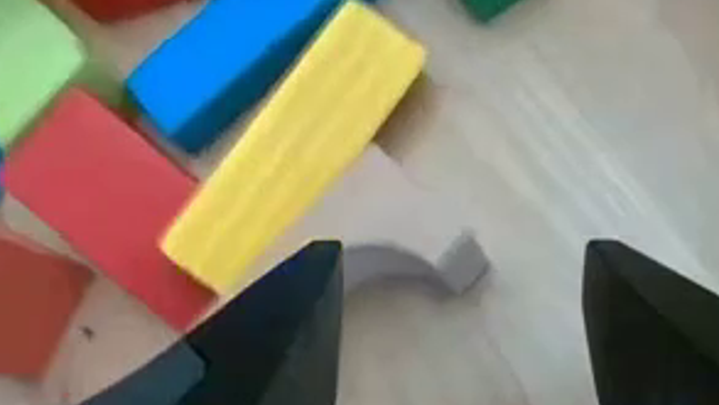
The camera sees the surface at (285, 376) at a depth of 7.5 centimetres.
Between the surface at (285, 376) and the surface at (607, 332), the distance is 4.2 centimetres.
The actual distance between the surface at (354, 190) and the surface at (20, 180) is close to 8.5 centimetres.
